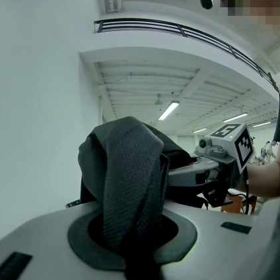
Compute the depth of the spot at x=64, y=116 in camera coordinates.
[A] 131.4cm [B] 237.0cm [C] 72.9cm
[C] 72.9cm

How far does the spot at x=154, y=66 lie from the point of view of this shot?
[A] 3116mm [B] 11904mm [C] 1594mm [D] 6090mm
[C] 1594mm

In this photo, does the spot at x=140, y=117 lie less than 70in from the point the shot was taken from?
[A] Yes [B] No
[B] No

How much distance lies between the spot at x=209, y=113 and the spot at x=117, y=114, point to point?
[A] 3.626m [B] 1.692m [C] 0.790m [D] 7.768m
[A] 3.626m

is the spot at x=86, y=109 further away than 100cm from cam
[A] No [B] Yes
[B] Yes

